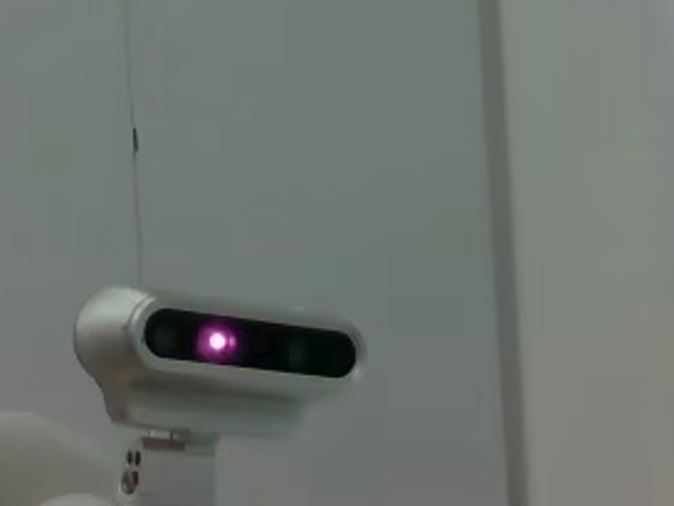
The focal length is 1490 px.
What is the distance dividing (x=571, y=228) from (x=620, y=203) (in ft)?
0.375

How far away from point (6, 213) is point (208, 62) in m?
0.246

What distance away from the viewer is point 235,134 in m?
1.462

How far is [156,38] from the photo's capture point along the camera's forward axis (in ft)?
4.758

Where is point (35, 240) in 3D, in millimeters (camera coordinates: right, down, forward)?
(-294, -12, 1460)

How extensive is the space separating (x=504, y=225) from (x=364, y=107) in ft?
0.594

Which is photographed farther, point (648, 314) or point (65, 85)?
point (65, 85)

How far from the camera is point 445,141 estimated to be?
1475 millimetres

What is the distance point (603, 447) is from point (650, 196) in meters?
0.243

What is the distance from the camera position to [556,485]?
138.7 cm

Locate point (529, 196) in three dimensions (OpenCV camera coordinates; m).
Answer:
(0.180, -0.053, 1.399)

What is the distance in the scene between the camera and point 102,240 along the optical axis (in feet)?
4.798

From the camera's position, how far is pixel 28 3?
144.0 centimetres

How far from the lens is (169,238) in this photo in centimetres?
146.5

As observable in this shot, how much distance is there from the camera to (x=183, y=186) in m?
1.462

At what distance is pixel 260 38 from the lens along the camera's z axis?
1.457m

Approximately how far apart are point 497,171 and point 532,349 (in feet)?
0.588

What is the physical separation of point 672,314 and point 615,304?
10.8cm

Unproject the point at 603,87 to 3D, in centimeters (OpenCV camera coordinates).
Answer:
(21.5, -13.3, 119.8)
